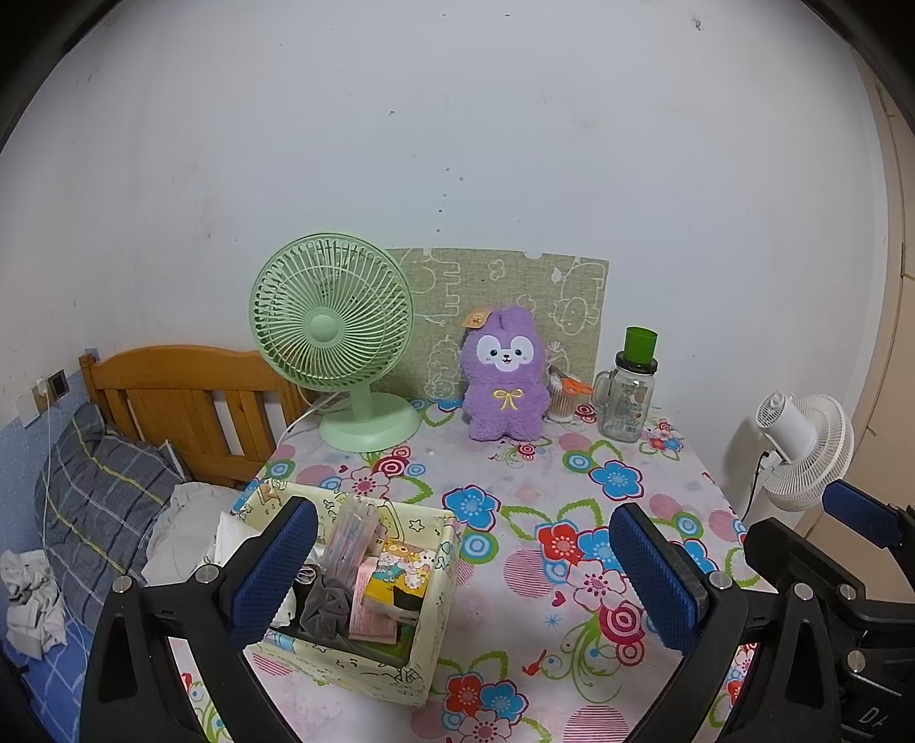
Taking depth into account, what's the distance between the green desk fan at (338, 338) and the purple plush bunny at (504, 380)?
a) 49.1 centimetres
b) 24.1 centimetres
b)
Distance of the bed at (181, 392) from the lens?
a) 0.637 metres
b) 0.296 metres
a)
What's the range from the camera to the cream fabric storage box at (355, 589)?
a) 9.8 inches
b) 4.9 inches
a)
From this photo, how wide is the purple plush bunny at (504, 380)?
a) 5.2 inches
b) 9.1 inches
a)
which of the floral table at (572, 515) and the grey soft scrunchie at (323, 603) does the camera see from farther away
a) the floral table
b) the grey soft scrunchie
a)
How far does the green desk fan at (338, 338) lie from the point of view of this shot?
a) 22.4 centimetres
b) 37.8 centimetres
b)
